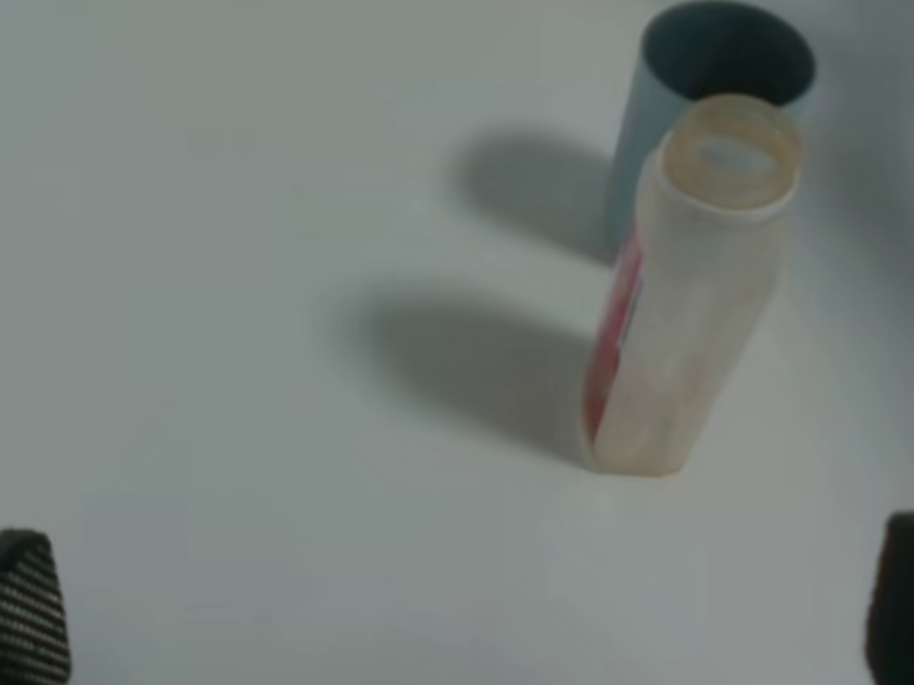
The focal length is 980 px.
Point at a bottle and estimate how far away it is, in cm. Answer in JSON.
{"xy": [698, 258], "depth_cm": 30.9}
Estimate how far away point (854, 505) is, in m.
0.38
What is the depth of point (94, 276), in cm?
44.1
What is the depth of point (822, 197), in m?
0.49
